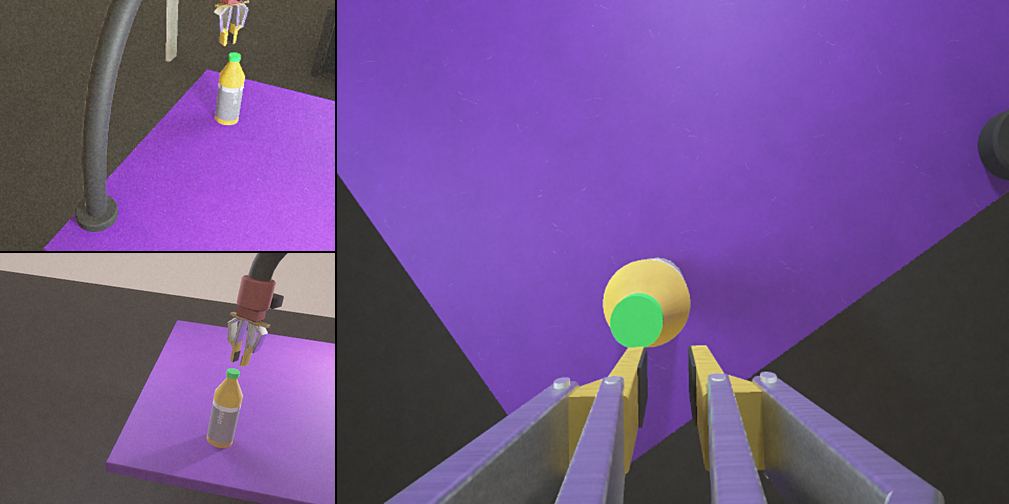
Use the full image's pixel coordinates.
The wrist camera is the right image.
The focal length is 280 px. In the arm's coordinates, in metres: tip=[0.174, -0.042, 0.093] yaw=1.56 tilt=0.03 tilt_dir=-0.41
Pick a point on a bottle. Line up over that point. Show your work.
Bottle: pixel (640, 310)
Going straight down, the gripper lands at: (669, 328)
Offset right in the image ≈ -0.016 m
Offset up in the image ≈ 0.021 m
Image right, in the arm's axes = (cos(yaw), sin(yaw)) = (cos(1.56), sin(1.56)) = (0.011, 1.000)
Image up, in the arm's axes = (-sin(yaw), cos(yaw)) = (-1.000, 0.011)
Move = offset right × image right + offset up × image up = -0.016 × (0.011, 1.000) + 0.021 × (-1.000, 0.011) = (-0.021, -0.016) m
New position = tip + move = (0.174, -0.042) + (-0.021, -0.016) = (0.153, -0.058) m
Length of the move = √((-0.021)² + (-0.016)²) = 0.026 m
Lined up before the move (within 0.02 m)? 0.026 ≥ 0.02, so no
